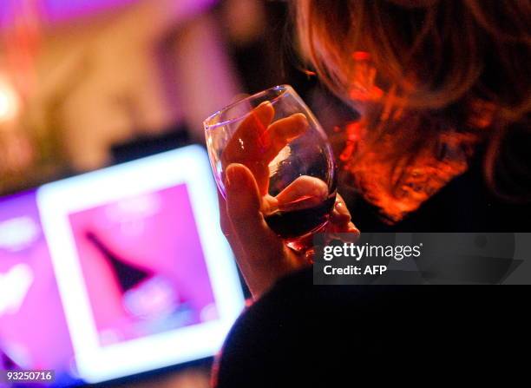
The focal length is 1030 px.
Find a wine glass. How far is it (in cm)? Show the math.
Location: (278, 160)
Edge pixels: (242, 99), (320, 229)
Size in pixels = sqrt((320 - 242)**2 + (229 - 99)**2) = 152 px
Actual size ~ 9.7 cm
Distance from the camera = focal length * actual size / size in pixels = 1030 * 9.7 / 152 = 65.7 cm
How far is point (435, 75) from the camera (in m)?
0.653
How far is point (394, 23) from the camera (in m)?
0.660
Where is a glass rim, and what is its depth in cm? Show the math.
Location: (243, 100)
Edge pixels: (203, 125), (290, 85)
Size in pixels = sqrt((290 - 203)**2 + (125 - 85)**2) = 96 px
Actual size ~ 6.3 cm
Distance from the camera = focal length * actual size / size in pixels = 1030 * 6.3 / 96 = 67.6 cm
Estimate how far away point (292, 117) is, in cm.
65.9
